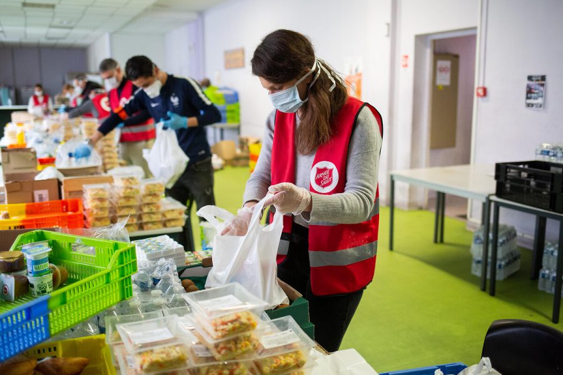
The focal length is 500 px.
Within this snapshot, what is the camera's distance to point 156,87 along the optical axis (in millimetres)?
3729

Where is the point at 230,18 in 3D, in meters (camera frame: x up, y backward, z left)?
(3.69, -10.88, 1.11)

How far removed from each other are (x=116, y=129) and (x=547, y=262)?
415 cm

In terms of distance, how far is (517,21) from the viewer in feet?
14.9

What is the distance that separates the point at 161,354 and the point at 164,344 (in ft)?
0.11

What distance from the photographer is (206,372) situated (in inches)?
41.0

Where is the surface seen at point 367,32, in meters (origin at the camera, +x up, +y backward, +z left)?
(1.99, -6.43, -1.11)

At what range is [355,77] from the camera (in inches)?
266

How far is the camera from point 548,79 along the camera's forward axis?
434cm

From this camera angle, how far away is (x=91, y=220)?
2881 millimetres

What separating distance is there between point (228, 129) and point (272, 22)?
126 inches

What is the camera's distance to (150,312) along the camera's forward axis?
1247 millimetres

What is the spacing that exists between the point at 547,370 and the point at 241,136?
31.0 feet

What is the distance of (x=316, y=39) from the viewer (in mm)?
7676

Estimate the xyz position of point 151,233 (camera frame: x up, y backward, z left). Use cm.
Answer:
(-28, -299, 78)

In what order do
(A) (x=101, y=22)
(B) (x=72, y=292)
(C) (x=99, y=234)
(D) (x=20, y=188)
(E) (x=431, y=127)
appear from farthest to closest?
(A) (x=101, y=22)
(E) (x=431, y=127)
(D) (x=20, y=188)
(C) (x=99, y=234)
(B) (x=72, y=292)

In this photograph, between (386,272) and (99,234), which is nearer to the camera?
(99,234)

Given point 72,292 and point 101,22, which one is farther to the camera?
point 101,22

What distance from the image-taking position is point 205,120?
3.70m

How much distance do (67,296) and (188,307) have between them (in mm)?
294

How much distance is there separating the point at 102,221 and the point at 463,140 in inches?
212

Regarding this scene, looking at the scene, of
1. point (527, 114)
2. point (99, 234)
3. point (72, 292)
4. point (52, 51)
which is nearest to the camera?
point (72, 292)

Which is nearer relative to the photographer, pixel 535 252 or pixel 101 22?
pixel 535 252
